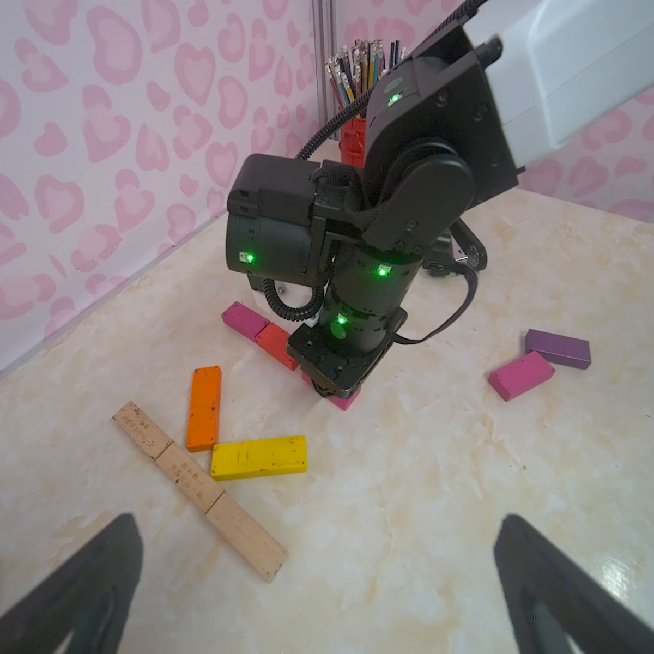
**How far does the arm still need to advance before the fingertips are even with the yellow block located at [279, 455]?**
196 millimeters

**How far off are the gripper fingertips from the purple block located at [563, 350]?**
397 millimeters

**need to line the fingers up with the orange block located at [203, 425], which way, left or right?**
left

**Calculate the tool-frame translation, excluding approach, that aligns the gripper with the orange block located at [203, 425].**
117 millimeters to the left; 168 millimeters down

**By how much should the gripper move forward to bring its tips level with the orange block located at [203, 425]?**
229 millimeters

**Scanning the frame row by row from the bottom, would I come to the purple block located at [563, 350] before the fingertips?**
no

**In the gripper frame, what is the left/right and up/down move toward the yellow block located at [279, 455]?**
36 millimeters to the left; 173 millimeters down

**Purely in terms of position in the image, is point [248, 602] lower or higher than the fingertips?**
lower

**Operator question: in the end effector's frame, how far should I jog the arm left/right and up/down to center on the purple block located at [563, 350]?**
263 millimeters to the right; 112 millimeters down

